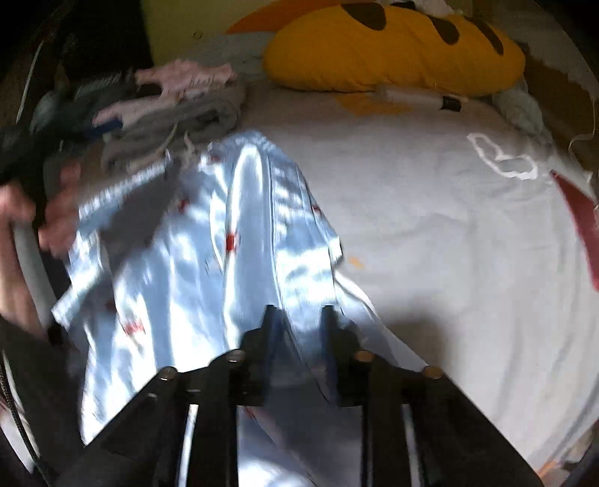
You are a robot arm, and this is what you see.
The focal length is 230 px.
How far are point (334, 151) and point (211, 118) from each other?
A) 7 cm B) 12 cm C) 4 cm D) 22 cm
D)

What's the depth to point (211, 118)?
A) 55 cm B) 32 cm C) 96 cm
B)

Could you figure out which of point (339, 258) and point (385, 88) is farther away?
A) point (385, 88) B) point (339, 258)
A)

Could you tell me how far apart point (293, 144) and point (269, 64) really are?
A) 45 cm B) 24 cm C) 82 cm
B)

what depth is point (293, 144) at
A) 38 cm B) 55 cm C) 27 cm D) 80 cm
C)

